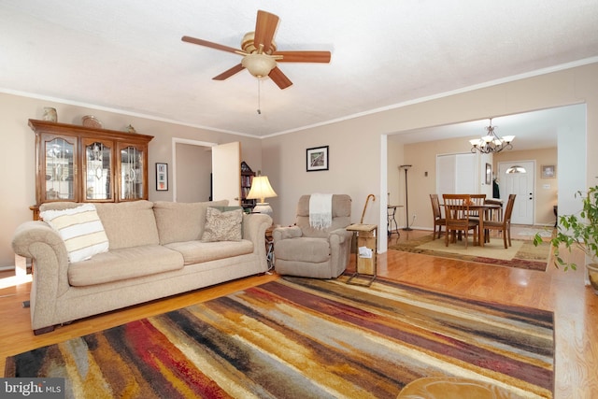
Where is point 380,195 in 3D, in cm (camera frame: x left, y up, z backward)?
(-130, 6, -461)

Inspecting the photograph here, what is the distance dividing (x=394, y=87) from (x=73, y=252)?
375 cm

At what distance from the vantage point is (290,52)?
2.20 metres

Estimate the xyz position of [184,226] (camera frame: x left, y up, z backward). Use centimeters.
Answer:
(132, -31, -333)

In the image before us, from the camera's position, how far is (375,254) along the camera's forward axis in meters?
3.29

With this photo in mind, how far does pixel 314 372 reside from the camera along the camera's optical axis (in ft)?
5.19

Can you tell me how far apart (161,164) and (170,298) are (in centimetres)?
300

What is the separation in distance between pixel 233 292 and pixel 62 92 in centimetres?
346

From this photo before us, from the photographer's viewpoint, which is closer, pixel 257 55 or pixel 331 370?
pixel 331 370

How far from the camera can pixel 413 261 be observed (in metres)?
4.09

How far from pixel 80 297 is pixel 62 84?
108 inches

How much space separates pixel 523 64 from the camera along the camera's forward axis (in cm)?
299

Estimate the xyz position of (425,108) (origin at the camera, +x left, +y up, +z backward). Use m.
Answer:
(-1.75, 1.26, -4.02)

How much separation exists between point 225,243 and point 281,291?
817mm

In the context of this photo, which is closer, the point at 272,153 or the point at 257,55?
the point at 257,55

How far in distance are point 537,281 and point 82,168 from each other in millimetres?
5740

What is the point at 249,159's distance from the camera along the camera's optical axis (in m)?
6.38

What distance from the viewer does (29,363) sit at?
1.67 m

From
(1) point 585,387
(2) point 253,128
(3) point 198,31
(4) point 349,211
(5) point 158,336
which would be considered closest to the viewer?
(1) point 585,387

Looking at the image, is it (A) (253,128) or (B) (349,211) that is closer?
(B) (349,211)

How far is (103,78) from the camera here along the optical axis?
3.28 meters

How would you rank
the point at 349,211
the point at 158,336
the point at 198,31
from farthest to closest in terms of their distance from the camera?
1. the point at 349,211
2. the point at 198,31
3. the point at 158,336

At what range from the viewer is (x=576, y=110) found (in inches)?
183
